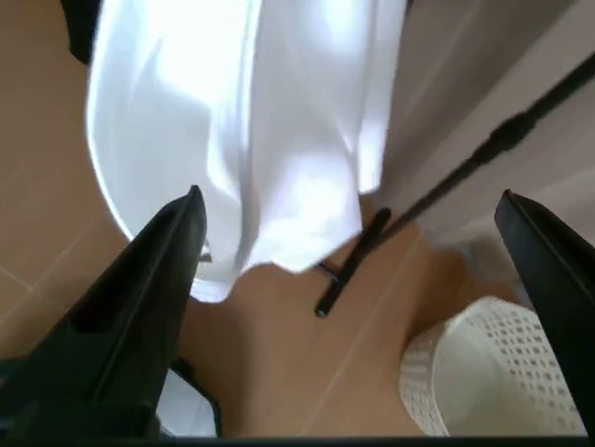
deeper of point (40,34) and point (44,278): point (40,34)
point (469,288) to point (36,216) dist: 133.7 centimetres
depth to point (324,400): 114.6 centimetres
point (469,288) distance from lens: 129.5 centimetres
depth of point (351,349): 119.5 centimetres
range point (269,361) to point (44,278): 66.8 centimetres
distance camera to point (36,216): 120.7 centimetres
